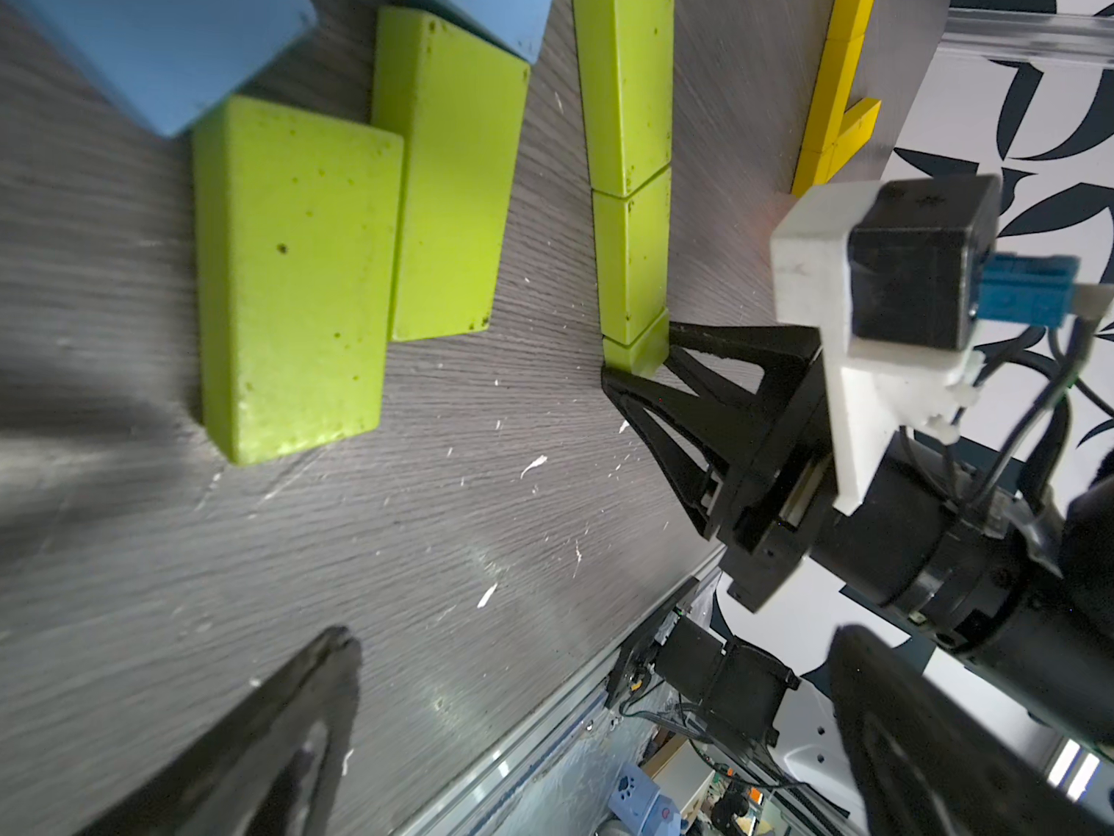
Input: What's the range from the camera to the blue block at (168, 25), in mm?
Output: 62 millimeters.
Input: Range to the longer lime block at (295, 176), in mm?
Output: 81 millimeters.
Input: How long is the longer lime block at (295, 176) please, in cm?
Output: 5.8 centimeters.
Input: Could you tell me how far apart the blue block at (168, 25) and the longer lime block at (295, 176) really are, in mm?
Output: 22 millimeters.
